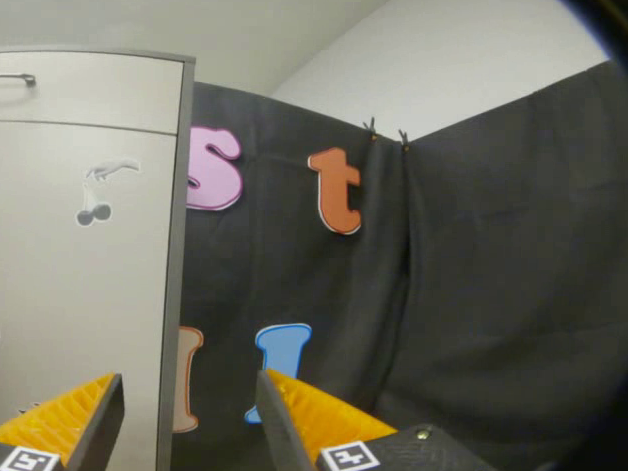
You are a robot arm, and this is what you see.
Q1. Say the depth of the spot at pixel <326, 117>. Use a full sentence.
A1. The depth of the spot at pixel <326, 117> is 985 mm.

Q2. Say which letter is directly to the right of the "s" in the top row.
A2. The letter "t".

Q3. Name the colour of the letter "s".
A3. Pinkish purple.

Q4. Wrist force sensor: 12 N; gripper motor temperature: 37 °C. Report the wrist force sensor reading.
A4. The wrist force sensor reads 12 N.

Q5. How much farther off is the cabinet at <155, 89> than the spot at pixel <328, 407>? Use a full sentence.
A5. Seen from the camera, the cabinet at <155, 89> lies further off than the spot at pixel <328, 407> by about 242 mm.

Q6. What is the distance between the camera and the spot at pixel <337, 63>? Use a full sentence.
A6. The scene depth at the spot at pixel <337, 63> is 1726 mm.

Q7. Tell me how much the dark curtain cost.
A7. Can't tell from the photo.

